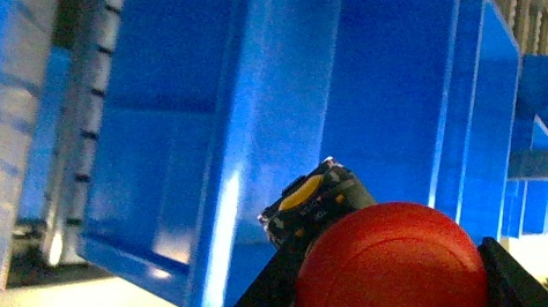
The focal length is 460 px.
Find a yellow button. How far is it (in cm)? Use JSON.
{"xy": [302, 194], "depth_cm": 11.2}
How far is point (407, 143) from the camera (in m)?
0.563
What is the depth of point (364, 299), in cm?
8.0
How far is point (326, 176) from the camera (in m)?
0.116
